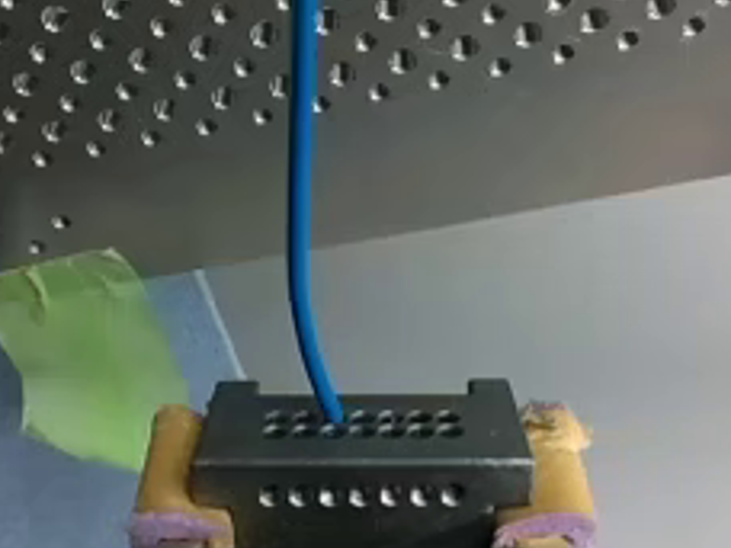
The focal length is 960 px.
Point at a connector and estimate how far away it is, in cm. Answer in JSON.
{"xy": [360, 453], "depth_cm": 11.5}
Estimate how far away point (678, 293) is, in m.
0.421
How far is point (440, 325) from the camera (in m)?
0.431
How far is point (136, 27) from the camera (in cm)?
29.8
